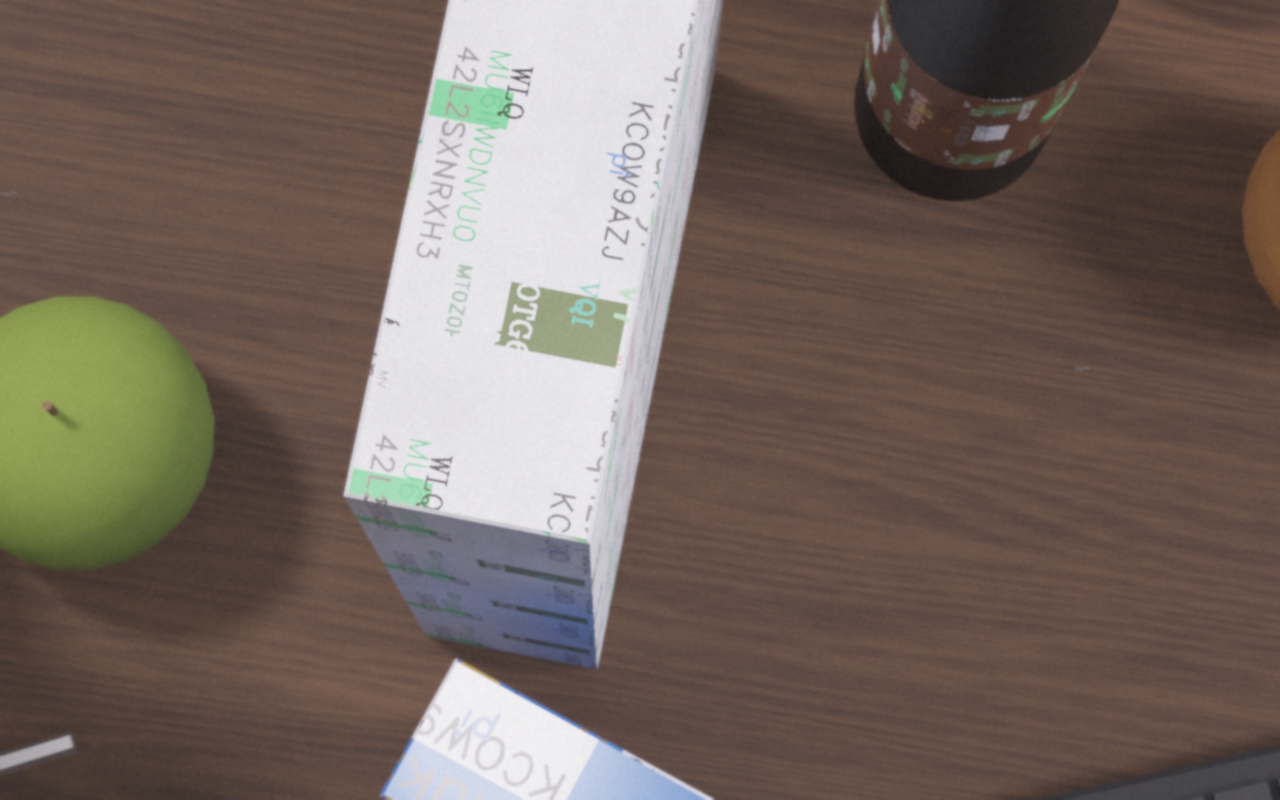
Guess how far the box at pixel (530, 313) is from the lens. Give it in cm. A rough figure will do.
~65 cm.
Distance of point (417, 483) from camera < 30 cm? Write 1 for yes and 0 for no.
0
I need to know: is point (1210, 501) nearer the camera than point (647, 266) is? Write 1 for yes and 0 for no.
0
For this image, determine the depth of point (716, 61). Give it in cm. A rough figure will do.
~96 cm.
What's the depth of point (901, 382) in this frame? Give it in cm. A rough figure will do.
~94 cm.
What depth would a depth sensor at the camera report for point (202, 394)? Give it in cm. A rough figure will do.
~90 cm.
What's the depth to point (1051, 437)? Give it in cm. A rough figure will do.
~94 cm.
